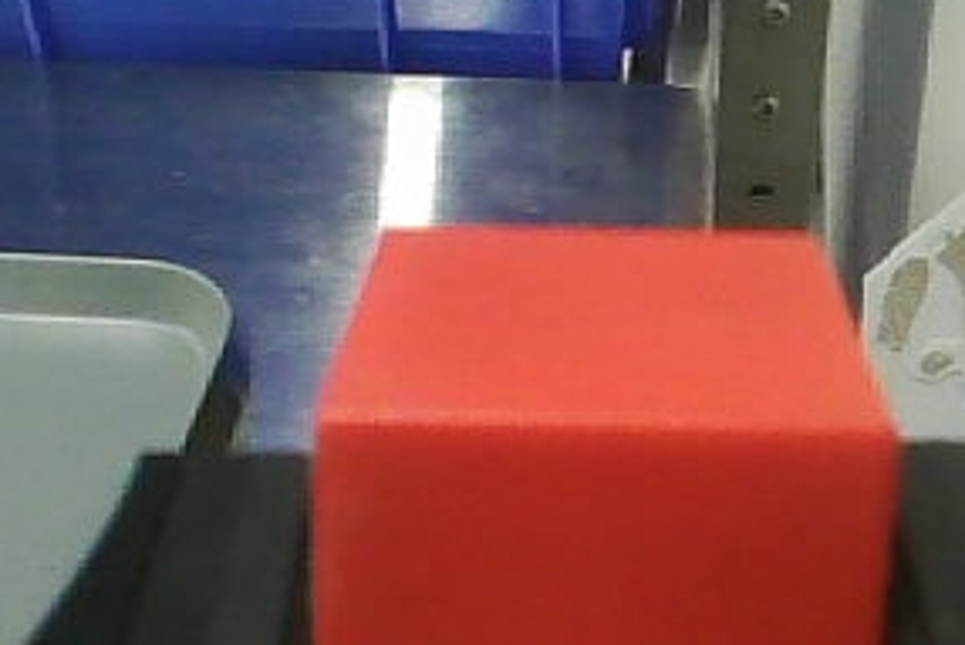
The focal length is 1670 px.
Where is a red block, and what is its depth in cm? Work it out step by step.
Position in the image: (609, 467)
Edge pixels: (317, 567), (887, 579)
Apparent size = √((887 − 317)² + (579 − 567)²) = 570 px
Real size ≈ 3.4 cm
Depth = focal length × real size ÷ apparent size = 1670 × 3.4 ÷ 570 = 10.0 cm
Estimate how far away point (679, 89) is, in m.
0.61
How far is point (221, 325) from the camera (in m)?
0.47
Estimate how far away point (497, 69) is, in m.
0.63
